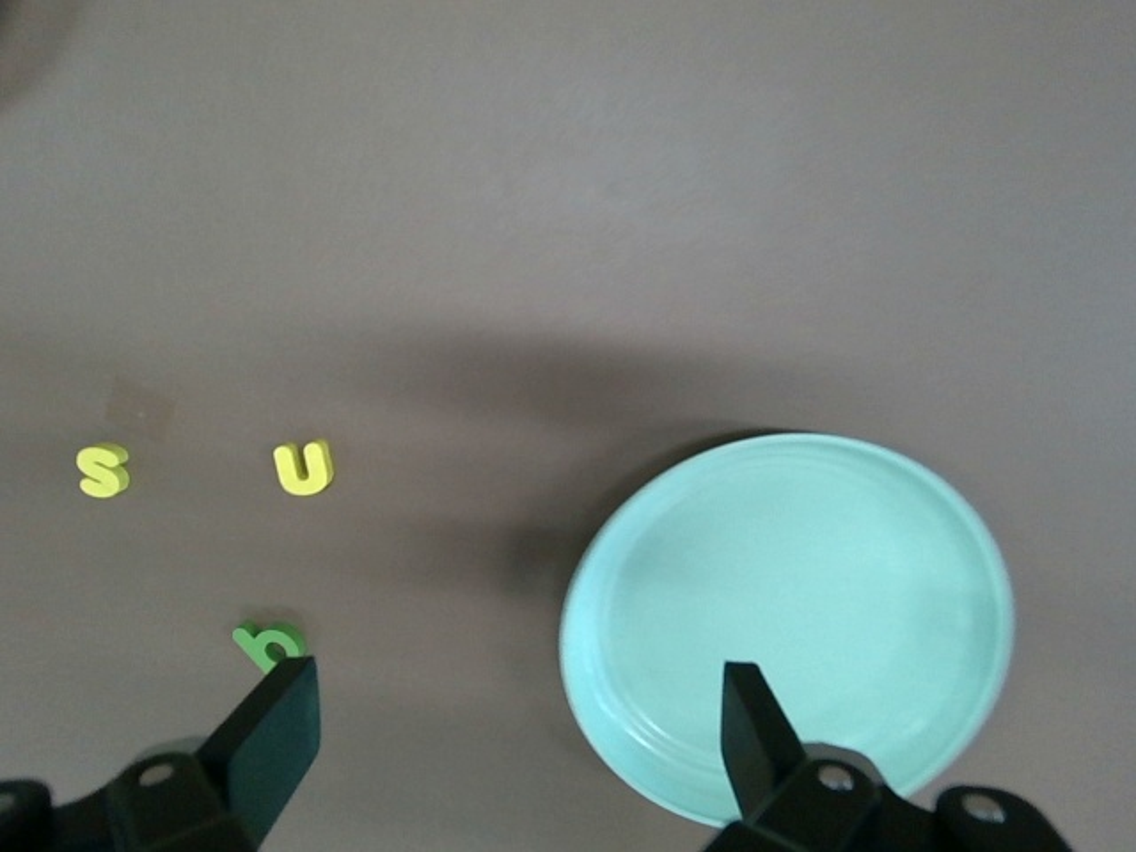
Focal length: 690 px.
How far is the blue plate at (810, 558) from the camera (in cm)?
30.5
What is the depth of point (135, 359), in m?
0.316
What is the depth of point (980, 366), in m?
0.301
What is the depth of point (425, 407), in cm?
31.5
